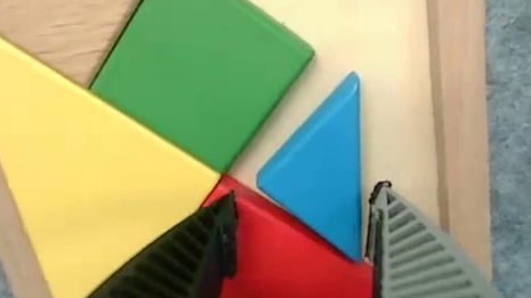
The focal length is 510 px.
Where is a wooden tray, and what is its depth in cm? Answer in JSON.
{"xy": [458, 32], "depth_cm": 11.0}
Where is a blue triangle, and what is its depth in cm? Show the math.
Position in the image: (321, 169)
Endpoints: (260, 167), (361, 167)
Size in the image = 361 − 260 = 101 px
True size ≈ 2.4 cm
Distance from the camera = focal length × true size ÷ size in the image = 510 × 2.4 ÷ 101 = 12.1 cm
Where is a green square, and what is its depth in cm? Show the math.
Position in the image: (201, 64)
Endpoints: (131, 17), (268, 114)
Size in the image = √((268 − 131)² + (114 − 17)²) = 168 px
True size ≈ 3.5 cm
Distance from the camera = focal length × true size ÷ size in the image = 510 × 3.5 ÷ 168 = 10.6 cm
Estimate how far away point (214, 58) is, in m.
0.110
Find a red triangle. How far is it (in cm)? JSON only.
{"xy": [287, 289], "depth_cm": 13.1}
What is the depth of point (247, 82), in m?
0.111
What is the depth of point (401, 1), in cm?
11.4
